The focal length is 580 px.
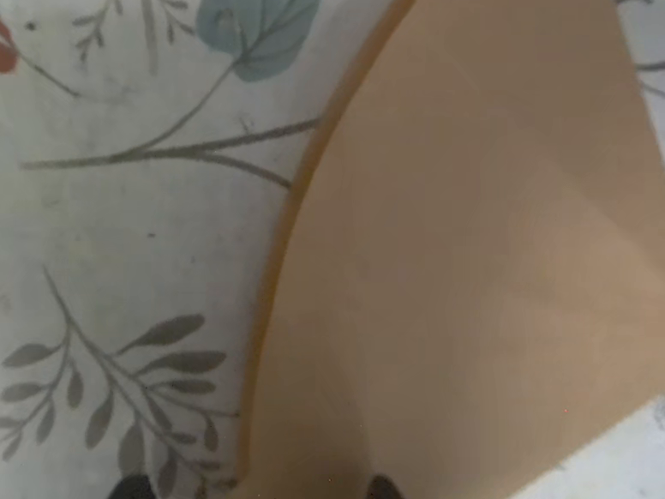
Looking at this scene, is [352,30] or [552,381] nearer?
[352,30]

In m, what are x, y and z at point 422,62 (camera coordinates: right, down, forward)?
(0.014, -0.029, 0.095)

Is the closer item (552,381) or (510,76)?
(510,76)

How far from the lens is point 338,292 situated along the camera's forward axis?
0.334 feet

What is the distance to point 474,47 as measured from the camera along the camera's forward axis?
0.097m

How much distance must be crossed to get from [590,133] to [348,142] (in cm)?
4.6

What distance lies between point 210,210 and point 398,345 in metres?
0.041

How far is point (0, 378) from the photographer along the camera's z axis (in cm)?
9.0

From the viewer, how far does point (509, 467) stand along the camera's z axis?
125 millimetres

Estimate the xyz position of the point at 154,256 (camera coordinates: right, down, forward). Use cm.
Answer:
(-3.0, 0.1, 9.3)

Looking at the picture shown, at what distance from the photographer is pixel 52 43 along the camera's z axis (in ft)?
0.256

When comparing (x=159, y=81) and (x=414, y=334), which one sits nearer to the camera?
(x=159, y=81)

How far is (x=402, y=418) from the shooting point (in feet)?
0.368

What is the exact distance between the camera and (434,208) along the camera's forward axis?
0.103 meters

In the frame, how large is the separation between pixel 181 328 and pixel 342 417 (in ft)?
0.108

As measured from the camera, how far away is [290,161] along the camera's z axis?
95 millimetres

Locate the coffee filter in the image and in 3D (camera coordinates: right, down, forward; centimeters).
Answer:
(470,213), at (2.3, -0.7, 10.5)

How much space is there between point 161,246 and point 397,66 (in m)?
0.048
